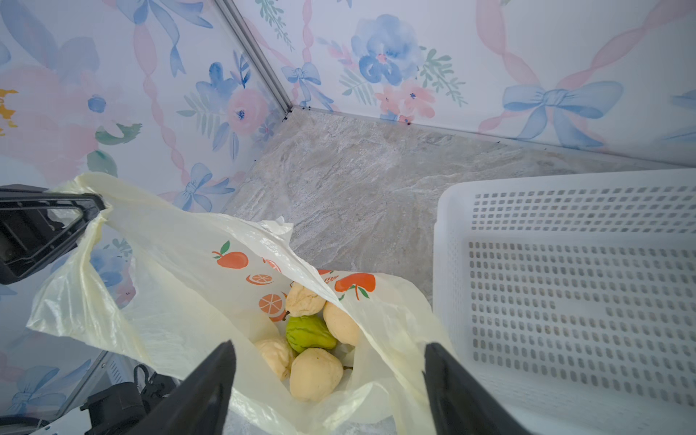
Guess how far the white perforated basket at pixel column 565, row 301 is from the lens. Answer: 13.3 inches
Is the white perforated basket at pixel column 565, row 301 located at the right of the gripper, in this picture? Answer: Yes
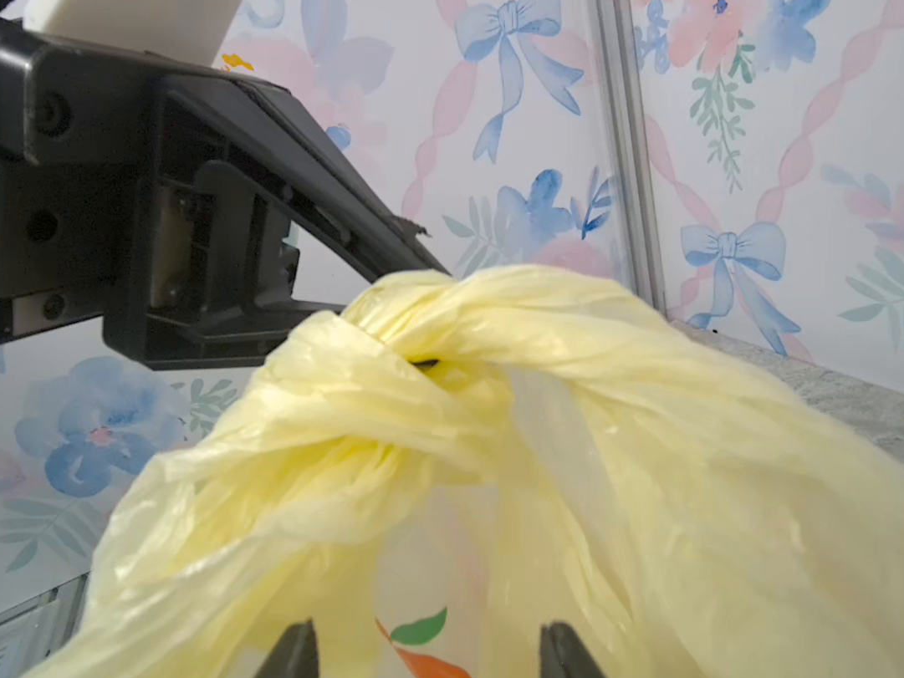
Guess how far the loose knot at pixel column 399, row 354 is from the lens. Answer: 4.5 inches
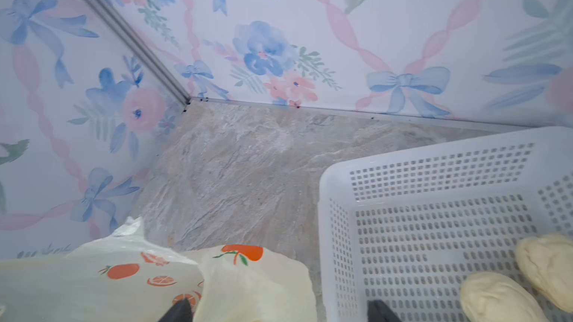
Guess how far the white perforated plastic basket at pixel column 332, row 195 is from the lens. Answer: 16.7 inches
